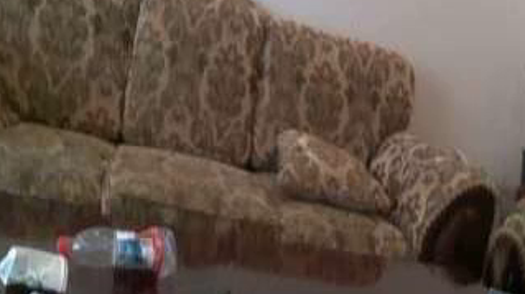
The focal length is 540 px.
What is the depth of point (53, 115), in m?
2.152
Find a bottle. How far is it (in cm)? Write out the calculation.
Pixel: (97, 247)
Endpoints: (58, 252), (175, 252)
Size in the image = 175 - 58 = 117 px
Actual size ≈ 21.9 cm
Depth = focal length × actual size / size in the image = 540 × 21.9 / 117 = 101.1 cm
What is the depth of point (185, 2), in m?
2.375
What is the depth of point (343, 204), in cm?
211.7
